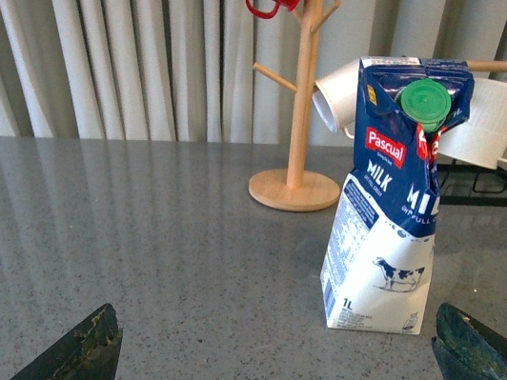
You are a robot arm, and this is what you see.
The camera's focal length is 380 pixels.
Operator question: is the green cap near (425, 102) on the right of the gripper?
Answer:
yes
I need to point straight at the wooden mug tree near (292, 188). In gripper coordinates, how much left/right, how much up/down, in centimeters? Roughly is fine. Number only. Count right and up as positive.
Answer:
[7, -14]
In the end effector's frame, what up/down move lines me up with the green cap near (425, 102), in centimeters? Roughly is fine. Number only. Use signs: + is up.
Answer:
2
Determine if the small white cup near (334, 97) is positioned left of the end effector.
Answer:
no
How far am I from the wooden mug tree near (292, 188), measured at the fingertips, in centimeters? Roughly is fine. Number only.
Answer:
44
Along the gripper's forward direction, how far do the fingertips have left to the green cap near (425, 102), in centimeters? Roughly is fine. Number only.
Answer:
16
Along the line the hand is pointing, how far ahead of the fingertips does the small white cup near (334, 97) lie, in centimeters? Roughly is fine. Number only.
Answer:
39
